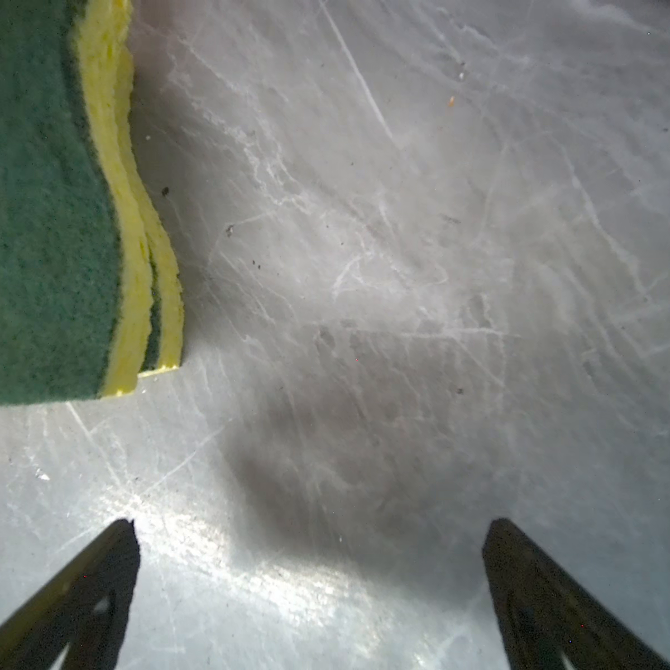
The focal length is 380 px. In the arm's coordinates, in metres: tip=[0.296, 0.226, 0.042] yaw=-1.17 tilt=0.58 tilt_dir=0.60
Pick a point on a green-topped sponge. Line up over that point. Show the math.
Green-topped sponge: pixel (10, 243)
Where the gripper would land: (324, 496)
Gap right in the image ≈ -0.067 m
Gap up in the image ≈ 0.067 m
Image right, in the arm's axes = (cos(yaw), sin(yaw)) = (cos(-1.17), sin(-1.17)) = (0.390, -0.921)
Image up, in the arm's axes = (-sin(yaw), cos(yaw)) = (0.921, 0.390)
Move = gap right × image right + gap up × image up = -0.067 × (0.390, -0.921) + 0.067 × (0.921, 0.390) = (0.036, 0.088) m
New position = tip + move = (0.296, 0.226) + (0.036, 0.088) = (0.332, 0.314) m
Length of the move = √(0.036² + 0.088²) = 0.095 m
Already lined up (within 0.02 m)? 0.095 ≥ 0.02, so no
